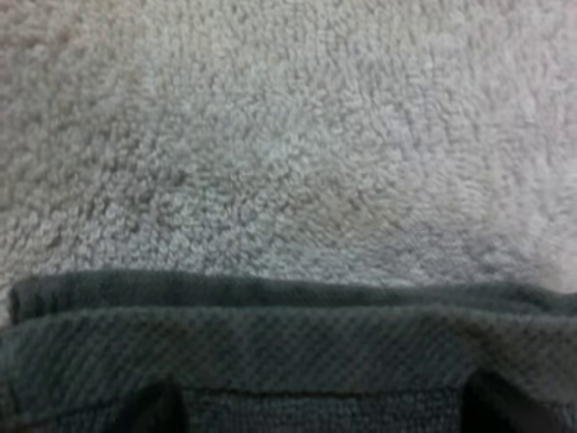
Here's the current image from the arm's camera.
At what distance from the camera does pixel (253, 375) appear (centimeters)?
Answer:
9.1 cm
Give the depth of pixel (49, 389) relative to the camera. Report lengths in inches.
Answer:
3.5 in
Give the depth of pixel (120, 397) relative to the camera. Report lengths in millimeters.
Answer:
88 mm
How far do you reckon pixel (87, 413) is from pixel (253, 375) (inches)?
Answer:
1.0 in
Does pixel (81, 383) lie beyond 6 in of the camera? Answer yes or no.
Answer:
no
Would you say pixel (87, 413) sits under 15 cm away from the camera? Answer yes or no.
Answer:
yes
